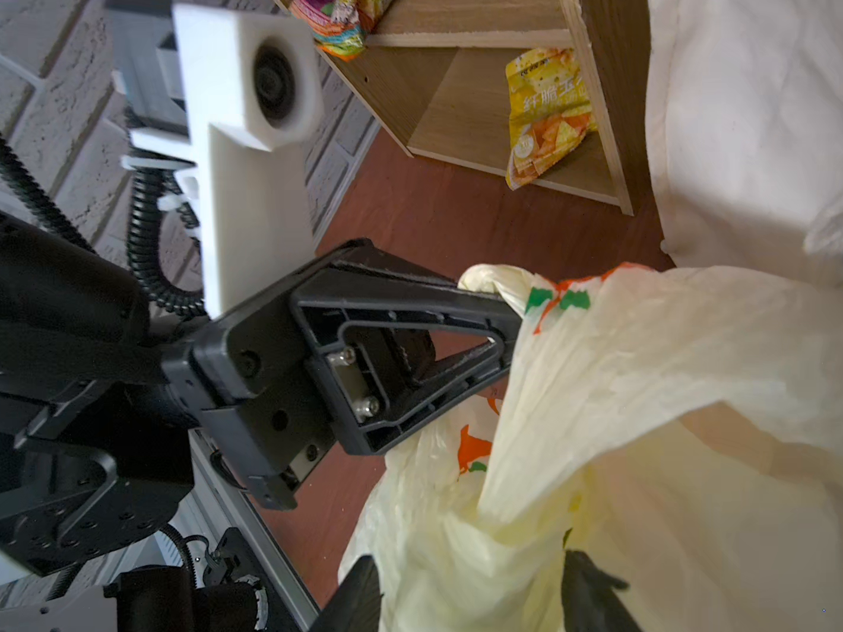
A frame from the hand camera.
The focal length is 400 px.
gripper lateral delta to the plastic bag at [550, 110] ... Right by 3 inches.
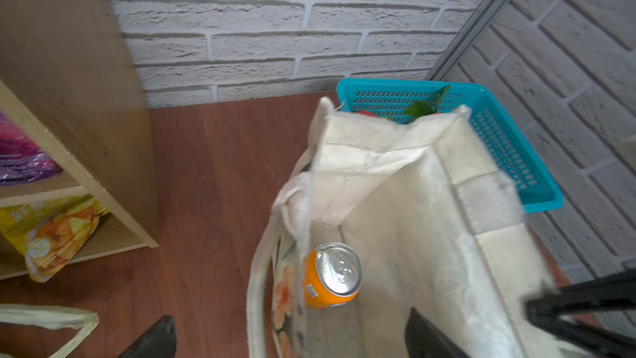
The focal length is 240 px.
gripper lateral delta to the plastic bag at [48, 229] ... Left by 11 inches.
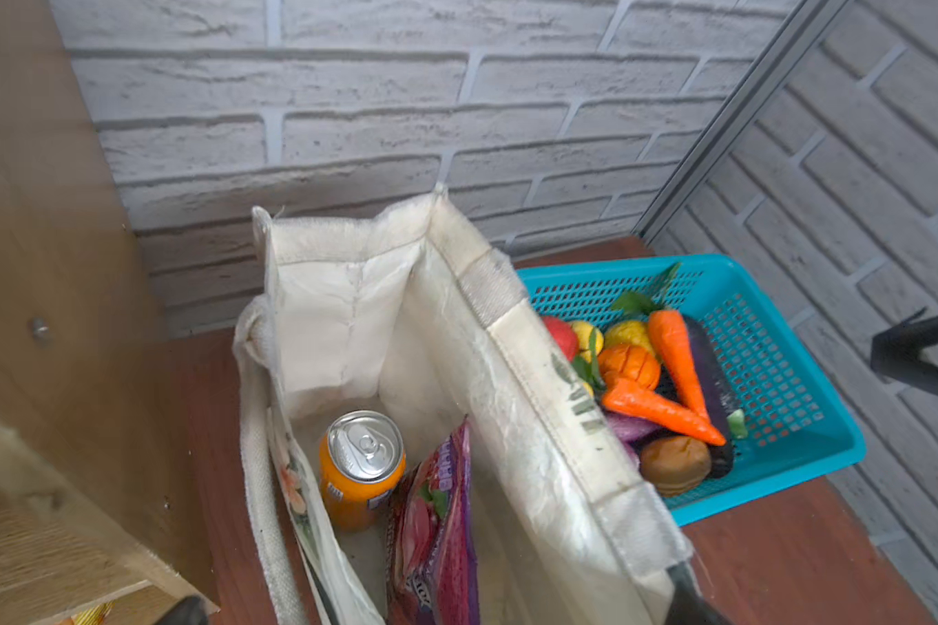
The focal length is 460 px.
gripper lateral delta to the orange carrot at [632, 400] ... Right by 8 inches.
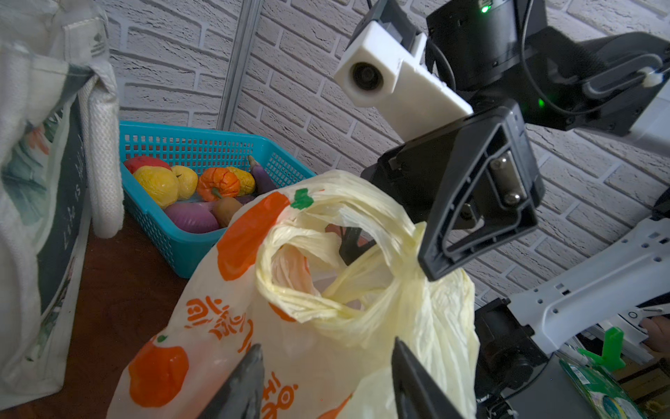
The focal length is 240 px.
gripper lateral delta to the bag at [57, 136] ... Left by 6 inches.
